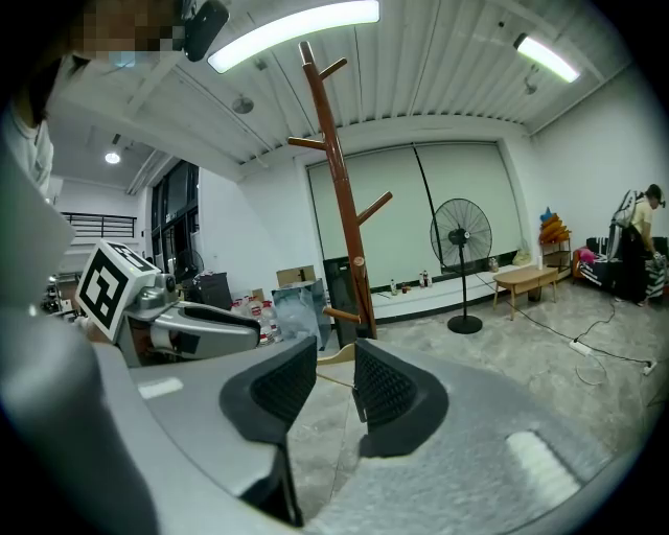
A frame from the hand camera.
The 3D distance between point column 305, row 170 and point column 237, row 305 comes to 84.1 in.
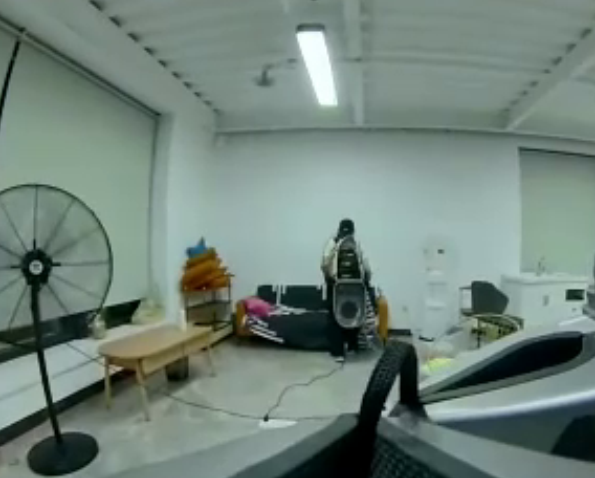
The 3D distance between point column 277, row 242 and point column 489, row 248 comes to 102.2 in.
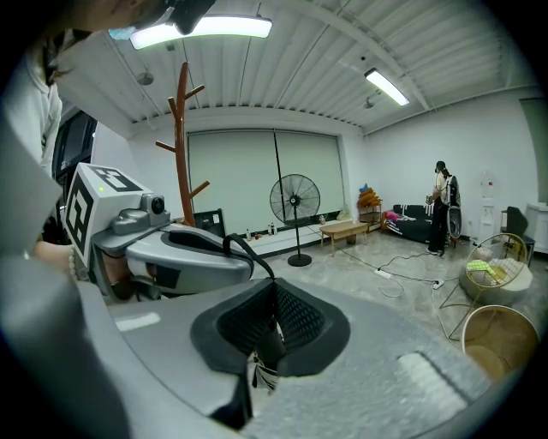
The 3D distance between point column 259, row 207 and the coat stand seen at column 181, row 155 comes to 81.3 in.
